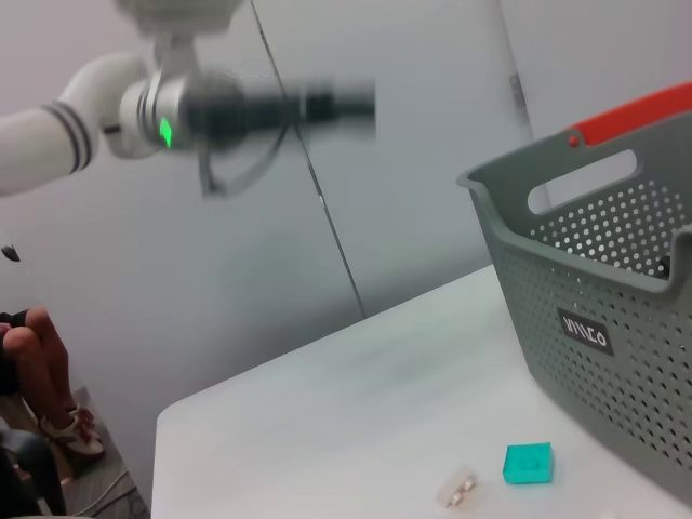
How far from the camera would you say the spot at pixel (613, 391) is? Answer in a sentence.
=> The spot at pixel (613, 391) sits 430 mm from the camera.
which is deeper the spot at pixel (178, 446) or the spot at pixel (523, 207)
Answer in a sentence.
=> Depth comparison of the spot at pixel (178, 446) and the spot at pixel (523, 207): the farther is the spot at pixel (178, 446).
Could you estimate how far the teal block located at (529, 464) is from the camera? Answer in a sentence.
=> Looking through the camera, the teal block located at (529, 464) is about 484 mm away.
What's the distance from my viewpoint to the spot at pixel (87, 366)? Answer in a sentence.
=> In this image, the depth of the spot at pixel (87, 366) is roughly 931 mm.
